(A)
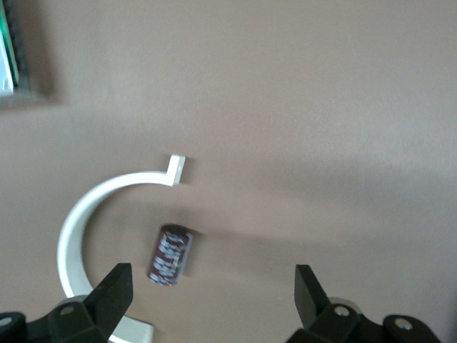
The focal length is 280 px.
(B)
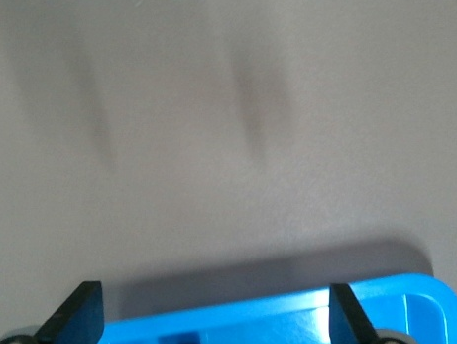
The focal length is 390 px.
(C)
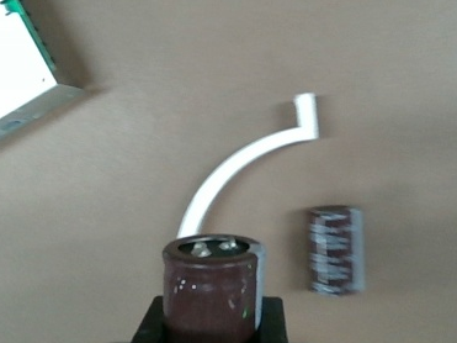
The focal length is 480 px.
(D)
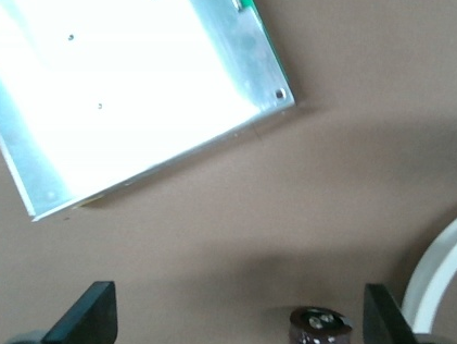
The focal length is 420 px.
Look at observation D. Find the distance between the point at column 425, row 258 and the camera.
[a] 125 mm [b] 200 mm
b

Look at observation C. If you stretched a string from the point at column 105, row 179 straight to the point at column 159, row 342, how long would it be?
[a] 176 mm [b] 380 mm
a

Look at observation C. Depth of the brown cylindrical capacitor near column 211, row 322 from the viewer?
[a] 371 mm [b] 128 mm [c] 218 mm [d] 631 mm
b

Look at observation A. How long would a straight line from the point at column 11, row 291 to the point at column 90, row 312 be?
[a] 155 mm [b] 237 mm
b

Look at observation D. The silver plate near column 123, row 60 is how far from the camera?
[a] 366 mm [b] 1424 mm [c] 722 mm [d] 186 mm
d

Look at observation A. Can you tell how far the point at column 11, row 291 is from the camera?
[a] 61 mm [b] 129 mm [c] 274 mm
c

